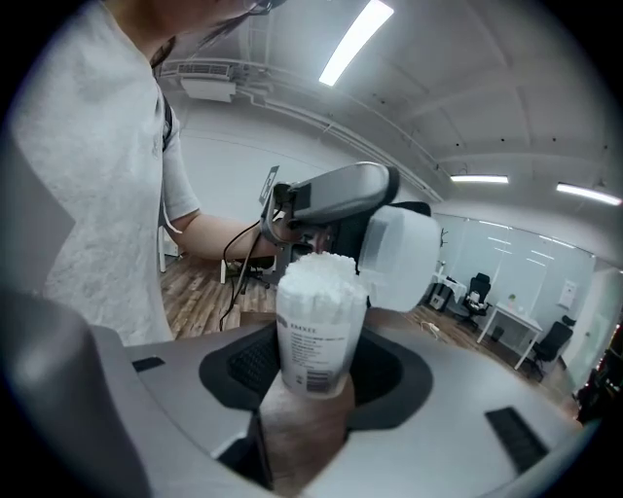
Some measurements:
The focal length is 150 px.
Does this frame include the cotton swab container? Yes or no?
Yes.

